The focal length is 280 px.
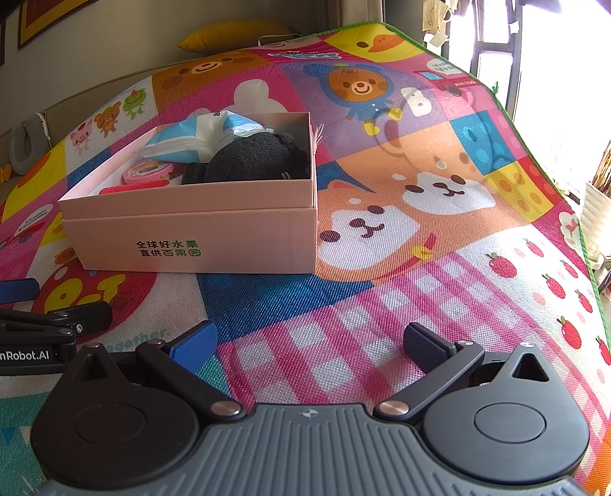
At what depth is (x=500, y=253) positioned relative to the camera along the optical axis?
0.718 ft

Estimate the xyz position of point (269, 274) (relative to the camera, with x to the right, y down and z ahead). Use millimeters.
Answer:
(-27, 12, 192)

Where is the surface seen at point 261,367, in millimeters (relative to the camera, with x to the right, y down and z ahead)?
(-25, 58, 141)

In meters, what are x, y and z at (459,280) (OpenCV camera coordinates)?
(0.111, 0.017, 0.189)

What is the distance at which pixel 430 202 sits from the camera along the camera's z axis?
282mm

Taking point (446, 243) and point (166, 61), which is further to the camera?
point (166, 61)

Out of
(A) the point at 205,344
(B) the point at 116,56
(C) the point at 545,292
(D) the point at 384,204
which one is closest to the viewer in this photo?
(A) the point at 205,344

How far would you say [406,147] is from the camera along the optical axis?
35.6 centimetres

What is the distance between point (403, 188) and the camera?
1.006 feet

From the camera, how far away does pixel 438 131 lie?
35.5cm

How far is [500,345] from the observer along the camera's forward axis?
14.3cm

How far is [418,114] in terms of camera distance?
352 millimetres

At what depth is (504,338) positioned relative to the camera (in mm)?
147

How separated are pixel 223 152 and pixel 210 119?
0.059m

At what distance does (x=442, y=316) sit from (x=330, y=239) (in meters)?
0.104

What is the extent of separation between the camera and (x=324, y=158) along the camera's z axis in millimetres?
345

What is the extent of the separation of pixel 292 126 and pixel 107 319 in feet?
0.866

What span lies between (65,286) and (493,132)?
58.8cm

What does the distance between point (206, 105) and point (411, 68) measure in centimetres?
36.0

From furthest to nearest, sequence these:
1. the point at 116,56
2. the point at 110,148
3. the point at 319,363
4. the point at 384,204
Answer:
the point at 116,56
the point at 110,148
the point at 384,204
the point at 319,363

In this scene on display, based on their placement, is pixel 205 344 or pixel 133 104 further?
pixel 133 104

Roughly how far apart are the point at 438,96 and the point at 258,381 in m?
0.441

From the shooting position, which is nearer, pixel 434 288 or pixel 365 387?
pixel 365 387
